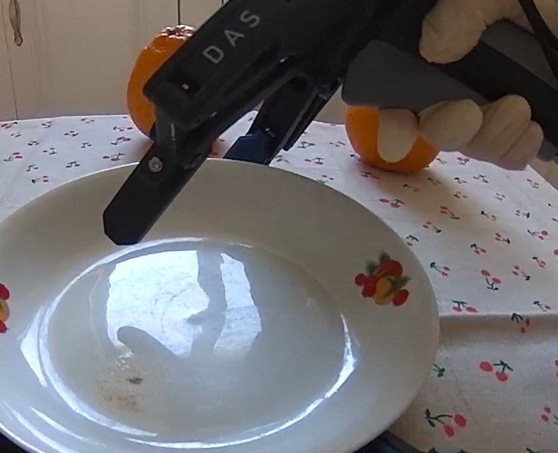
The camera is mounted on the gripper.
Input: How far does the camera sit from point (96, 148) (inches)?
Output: About 14.0 in
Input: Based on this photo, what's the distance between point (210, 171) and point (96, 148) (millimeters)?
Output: About 168 mm
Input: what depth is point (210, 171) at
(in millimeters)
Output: About 231 mm
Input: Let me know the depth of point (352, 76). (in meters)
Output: About 0.180 m
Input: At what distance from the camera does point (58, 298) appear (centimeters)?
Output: About 17.7 cm
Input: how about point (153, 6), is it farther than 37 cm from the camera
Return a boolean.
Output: True
